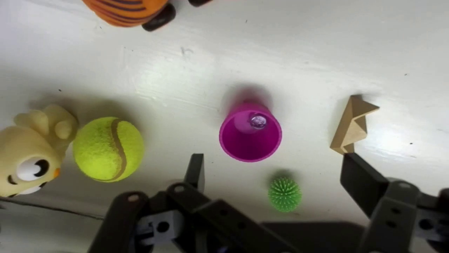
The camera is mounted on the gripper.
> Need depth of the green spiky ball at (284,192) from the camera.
Roughly 11.5in.
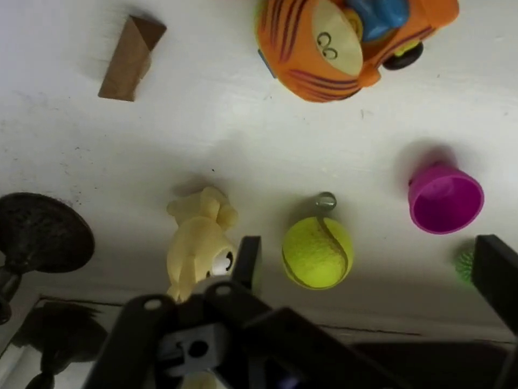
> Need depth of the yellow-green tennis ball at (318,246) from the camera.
Roughly 12.8in.
